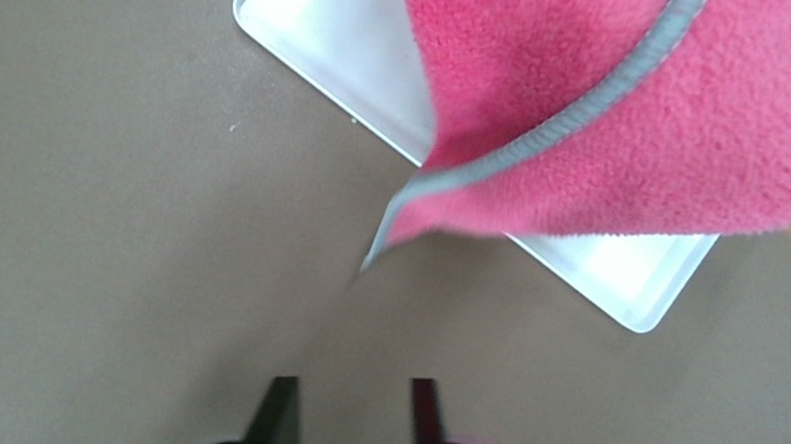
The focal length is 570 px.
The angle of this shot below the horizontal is 78°.
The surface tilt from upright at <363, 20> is 89°.
